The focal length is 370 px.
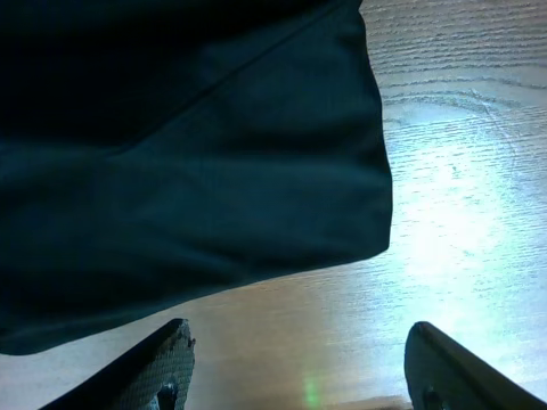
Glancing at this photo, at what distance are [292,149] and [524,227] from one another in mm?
166

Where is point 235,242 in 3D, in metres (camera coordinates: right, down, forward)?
(-0.023, 0.023, 0.229)

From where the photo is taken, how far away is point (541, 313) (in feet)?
0.927

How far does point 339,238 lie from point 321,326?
0.287 ft

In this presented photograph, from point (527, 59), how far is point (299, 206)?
139 mm

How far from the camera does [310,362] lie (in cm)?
30.7

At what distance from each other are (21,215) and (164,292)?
0.093 metres

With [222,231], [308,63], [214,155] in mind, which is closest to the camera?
[308,63]

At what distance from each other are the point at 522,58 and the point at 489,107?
0.027m

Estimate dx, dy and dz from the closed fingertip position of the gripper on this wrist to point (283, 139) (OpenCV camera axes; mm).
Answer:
(-1, -69, 99)

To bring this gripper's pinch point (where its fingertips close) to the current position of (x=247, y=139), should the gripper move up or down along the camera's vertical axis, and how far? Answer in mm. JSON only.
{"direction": "up", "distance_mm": 68}

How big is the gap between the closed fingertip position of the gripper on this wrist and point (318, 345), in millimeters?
217

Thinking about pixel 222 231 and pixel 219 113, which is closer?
pixel 219 113

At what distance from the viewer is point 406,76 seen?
178 millimetres

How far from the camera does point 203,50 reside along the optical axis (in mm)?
171

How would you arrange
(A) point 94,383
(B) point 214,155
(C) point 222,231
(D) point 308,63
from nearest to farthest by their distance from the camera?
(A) point 94,383
(D) point 308,63
(B) point 214,155
(C) point 222,231

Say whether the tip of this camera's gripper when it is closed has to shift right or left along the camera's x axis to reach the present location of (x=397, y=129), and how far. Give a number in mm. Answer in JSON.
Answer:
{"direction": "right", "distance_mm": 60}

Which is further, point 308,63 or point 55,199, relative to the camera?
point 55,199

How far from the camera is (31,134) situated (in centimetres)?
19.0

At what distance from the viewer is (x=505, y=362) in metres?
0.319

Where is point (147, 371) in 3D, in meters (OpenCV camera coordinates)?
(-0.023, 0.031, 0.070)

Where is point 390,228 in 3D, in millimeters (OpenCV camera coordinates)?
(74, 15, 230)

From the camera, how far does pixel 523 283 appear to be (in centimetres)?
26.2

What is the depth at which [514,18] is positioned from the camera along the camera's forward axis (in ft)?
0.534

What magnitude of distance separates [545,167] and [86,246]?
27.8 cm

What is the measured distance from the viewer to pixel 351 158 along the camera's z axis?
0.653 ft

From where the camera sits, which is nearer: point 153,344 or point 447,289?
point 153,344
